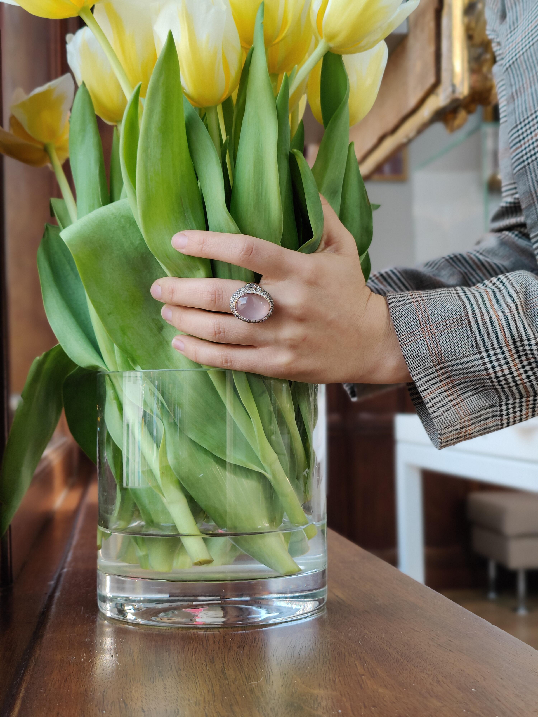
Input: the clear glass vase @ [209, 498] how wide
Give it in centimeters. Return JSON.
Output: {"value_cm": 14.8}
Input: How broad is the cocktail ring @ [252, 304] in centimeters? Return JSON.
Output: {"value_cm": 2.7}
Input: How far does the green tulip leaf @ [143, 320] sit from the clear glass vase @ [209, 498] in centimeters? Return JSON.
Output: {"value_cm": 12.6}
